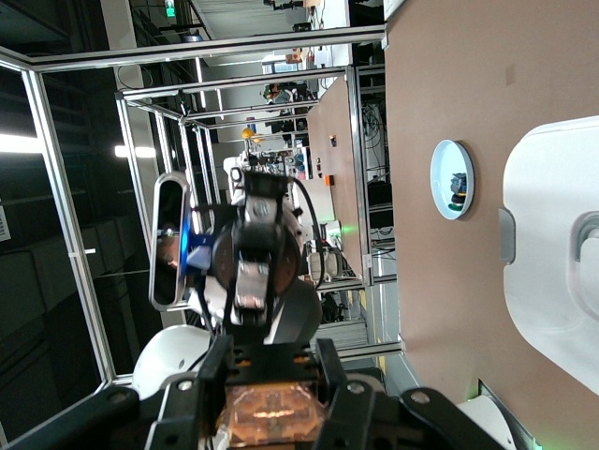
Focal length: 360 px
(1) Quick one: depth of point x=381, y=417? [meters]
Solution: That's 0.109 meters.
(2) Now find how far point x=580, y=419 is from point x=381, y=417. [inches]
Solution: I get 24.6 inches.
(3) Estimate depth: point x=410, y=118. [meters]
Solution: It's 1.076 meters away.
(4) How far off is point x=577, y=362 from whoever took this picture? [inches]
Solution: That's 13.0 inches.
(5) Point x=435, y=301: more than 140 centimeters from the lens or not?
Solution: nope
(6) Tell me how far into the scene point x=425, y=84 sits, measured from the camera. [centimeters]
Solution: The depth is 94.5 centimeters.
